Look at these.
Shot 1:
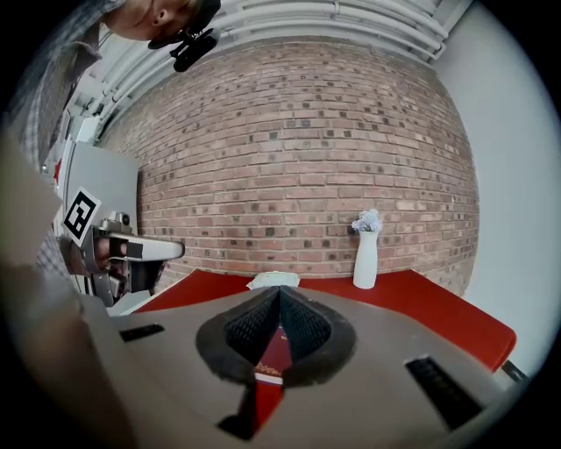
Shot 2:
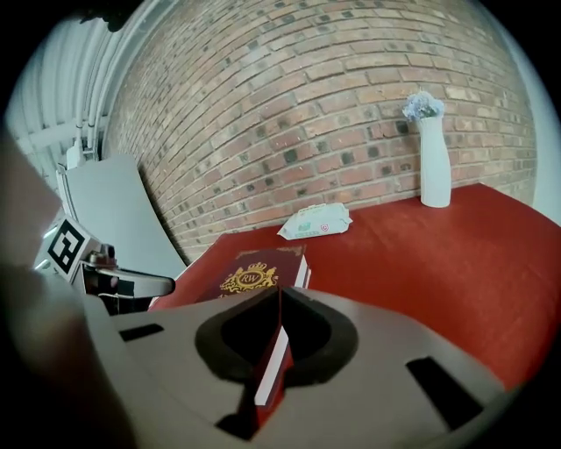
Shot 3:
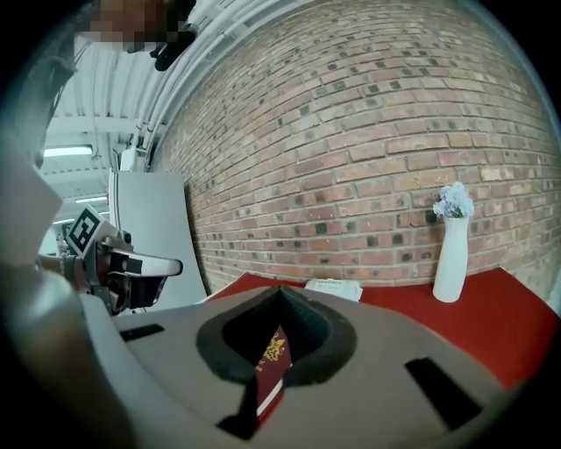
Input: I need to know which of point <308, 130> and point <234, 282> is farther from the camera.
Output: Point <234, 282>.
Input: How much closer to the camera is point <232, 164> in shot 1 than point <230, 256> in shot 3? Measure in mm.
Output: 176 mm.
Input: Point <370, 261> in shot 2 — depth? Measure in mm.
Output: Approximately 211 mm.
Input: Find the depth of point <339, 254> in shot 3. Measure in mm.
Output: Approximately 451 mm.
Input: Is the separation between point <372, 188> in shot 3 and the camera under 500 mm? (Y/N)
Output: Y.
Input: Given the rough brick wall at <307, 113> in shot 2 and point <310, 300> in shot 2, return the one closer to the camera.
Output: Point <310, 300> in shot 2.
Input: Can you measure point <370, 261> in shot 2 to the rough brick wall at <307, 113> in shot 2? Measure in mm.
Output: Approximately 436 mm.
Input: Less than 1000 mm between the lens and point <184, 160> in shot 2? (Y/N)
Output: Y.
